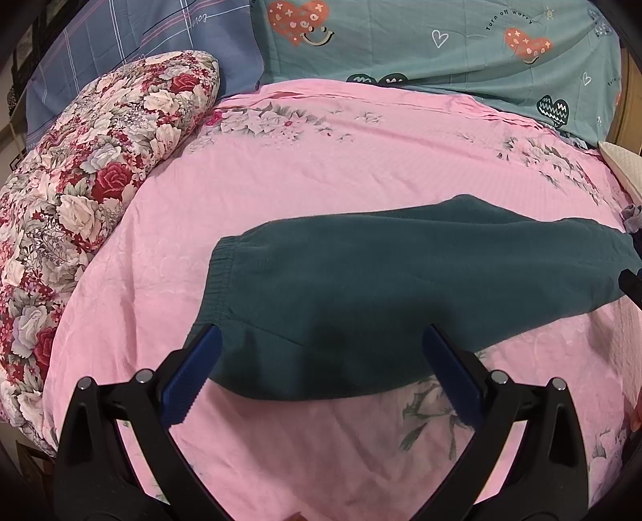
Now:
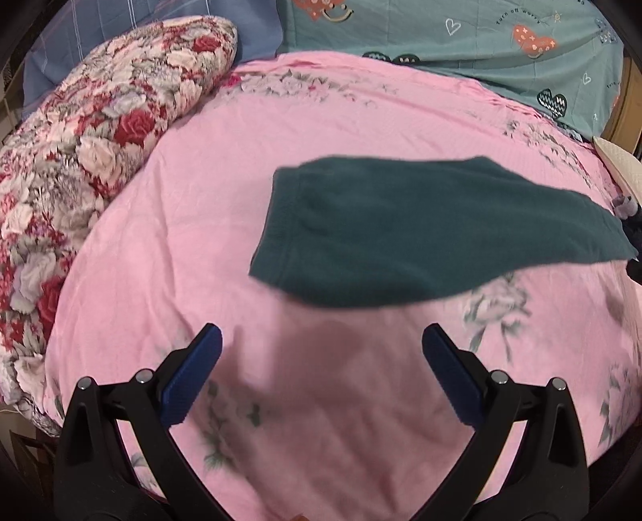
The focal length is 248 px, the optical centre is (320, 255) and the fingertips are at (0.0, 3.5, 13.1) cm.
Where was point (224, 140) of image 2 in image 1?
[193, 191]
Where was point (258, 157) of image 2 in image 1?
[219, 214]
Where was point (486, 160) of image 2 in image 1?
[470, 199]
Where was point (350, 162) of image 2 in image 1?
[296, 226]
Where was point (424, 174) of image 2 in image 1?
[383, 232]
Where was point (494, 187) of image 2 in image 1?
[474, 237]
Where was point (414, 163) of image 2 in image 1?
[375, 216]
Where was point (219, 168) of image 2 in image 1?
[183, 227]
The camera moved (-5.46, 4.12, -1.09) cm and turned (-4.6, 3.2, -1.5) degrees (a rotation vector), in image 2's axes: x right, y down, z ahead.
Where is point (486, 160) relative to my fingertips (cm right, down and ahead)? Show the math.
Match in image 1: (470, 199)
Lens distortion: too large to triangulate
Depth by eye ≈ 22.4 cm
Right of the camera ≈ 19.3 cm
Down from the camera ≈ -11.0 cm
From the fingertips = (right, down, depth) - fingertips = (19.3, -11.0, 22.4) - (0.0, 3.5, 13.1) = (19.3, -14.5, 9.3) cm
Between the fingers? no
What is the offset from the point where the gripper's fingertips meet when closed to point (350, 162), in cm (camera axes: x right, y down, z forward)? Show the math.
Match in image 1: (296, 226)
Lens distortion: small
Corrected for the turn = (296, 226) rotated by (4.6, -3.2, 1.5) degrees = (283, 204)
Disparity in x = 283 - 350 = -67 px
Pixels from centre = 283 - 320 = -37 px
Depth = (focal length × move right - pixels from centre × move ahead) / disparity = (248 × (-5.46) - (-37) × (-1.09)) / (-67) = (-1354.08 - 40.33) / (-67) = -1394.41 / (-67) = 20.8 cm
Right of the camera ≈ 2.7 cm
Down from the camera ≈ -8.2 cm
From the fingertips = (right, down, depth) - fingertips = (2.7, -8.2, 20.8) - (0.0, 3.5, 13.1) = (2.7, -11.7, 7.7) cm
Between the fingers? no
